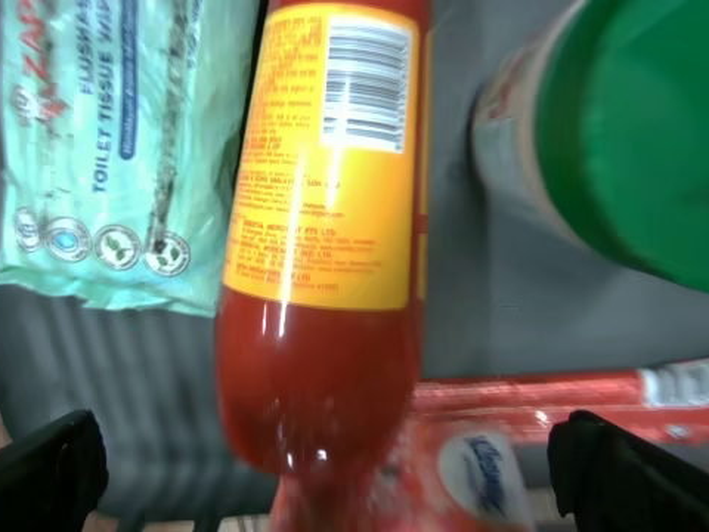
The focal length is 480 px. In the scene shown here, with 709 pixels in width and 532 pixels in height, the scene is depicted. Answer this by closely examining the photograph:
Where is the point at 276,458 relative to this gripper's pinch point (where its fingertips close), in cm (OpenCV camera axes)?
(-1.5, 1.6, 2.8)

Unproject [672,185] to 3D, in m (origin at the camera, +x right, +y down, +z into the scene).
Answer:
(0.050, -0.013, 0.077)

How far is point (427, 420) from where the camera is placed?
0.170 meters

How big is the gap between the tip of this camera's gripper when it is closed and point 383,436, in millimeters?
37

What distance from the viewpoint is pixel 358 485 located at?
13.4 centimetres

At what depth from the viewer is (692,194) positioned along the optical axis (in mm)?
77

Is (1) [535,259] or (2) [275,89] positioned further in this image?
(1) [535,259]

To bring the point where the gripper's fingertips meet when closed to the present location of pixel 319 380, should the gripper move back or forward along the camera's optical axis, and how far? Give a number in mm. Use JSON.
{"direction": "forward", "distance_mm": 21}

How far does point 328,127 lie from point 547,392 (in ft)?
0.402

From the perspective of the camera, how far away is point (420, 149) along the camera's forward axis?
12.2cm

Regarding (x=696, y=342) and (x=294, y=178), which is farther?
(x=696, y=342)

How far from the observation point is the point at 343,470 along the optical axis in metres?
0.127

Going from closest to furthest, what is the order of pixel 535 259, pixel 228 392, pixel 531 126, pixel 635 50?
1. pixel 635 50
2. pixel 531 126
3. pixel 228 392
4. pixel 535 259

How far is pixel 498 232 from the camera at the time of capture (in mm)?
169

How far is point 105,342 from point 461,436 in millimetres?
138

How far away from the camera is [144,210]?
0.467 feet

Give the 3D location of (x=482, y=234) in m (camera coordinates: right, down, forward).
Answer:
(0.044, -0.011, 0.169)

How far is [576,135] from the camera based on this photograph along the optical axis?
80mm

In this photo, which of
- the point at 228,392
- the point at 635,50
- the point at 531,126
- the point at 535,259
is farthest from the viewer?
the point at 535,259

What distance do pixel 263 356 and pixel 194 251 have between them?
0.169 feet

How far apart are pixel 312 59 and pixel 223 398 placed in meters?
0.088

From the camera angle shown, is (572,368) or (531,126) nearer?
(531,126)

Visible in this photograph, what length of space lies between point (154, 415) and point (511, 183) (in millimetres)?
161

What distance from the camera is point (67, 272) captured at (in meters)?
0.149

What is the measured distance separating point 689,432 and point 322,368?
0.144 metres

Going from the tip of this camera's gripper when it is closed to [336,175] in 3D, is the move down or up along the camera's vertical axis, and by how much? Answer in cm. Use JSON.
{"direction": "up", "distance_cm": 5.5}

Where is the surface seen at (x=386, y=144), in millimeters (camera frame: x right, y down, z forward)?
(7, -29, 113)
